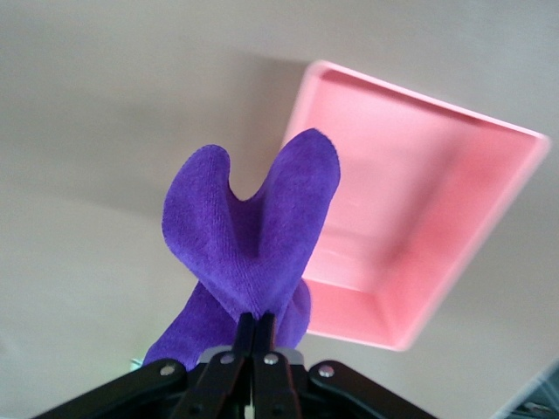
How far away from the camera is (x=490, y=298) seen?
0.559 m

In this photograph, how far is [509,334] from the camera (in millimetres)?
604

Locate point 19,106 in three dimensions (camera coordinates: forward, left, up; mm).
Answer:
(399, 312, 125)

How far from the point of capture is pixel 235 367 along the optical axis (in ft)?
0.373

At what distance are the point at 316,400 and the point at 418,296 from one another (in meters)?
0.392

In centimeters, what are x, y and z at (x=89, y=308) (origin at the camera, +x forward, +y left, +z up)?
(56.3, 32.3, -16.4)

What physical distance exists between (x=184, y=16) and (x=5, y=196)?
0.349m

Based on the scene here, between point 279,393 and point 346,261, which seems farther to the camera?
point 346,261

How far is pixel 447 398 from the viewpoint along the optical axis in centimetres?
69.9

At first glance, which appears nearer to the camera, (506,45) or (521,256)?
(506,45)

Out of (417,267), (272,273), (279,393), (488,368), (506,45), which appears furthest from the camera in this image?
(488,368)

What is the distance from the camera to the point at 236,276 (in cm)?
15.5

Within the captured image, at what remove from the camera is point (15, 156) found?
0.430 metres

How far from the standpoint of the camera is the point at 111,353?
2.031 feet

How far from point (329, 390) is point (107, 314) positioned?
0.575 metres

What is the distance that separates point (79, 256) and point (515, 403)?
2.922ft

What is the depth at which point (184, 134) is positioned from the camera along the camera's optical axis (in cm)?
41.6

